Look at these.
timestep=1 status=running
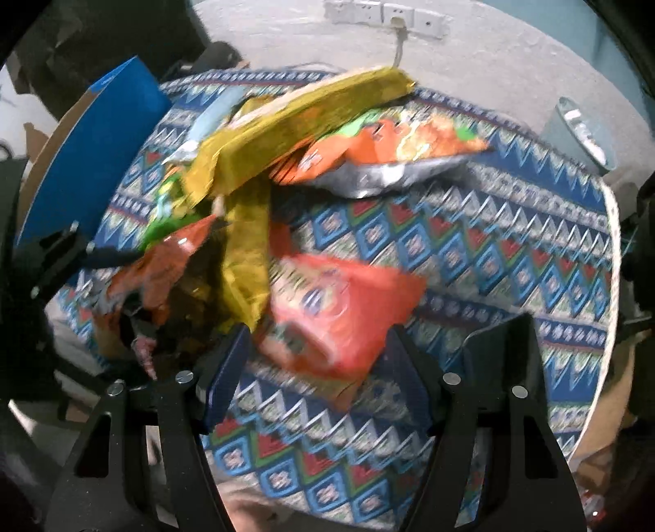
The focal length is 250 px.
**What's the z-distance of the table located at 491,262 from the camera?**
approximately 0.176m

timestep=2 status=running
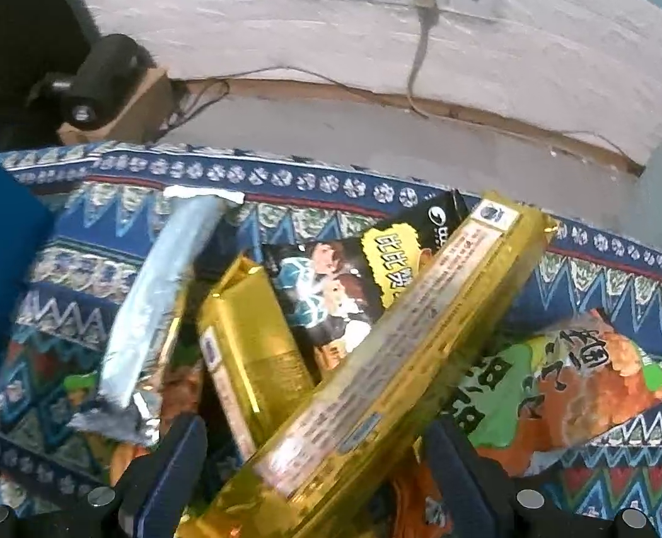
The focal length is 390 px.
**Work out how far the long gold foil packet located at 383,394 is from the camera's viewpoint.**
approximately 0.118m

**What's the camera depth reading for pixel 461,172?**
approximately 0.705m

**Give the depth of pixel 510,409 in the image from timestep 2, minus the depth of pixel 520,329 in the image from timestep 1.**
-0.020m

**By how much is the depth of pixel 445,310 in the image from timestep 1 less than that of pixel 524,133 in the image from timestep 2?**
0.552m

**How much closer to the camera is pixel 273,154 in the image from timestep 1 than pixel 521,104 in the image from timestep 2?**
0.528m

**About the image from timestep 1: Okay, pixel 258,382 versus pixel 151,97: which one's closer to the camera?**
pixel 258,382

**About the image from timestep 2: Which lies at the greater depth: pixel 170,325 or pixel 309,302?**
pixel 309,302

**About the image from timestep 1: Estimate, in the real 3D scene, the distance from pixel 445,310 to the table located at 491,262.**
approximately 0.060m

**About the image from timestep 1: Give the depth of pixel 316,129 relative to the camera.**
approximately 0.156m

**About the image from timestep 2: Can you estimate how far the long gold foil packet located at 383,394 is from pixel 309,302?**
approximately 0.073m

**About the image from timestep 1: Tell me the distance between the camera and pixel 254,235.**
approximately 0.162m

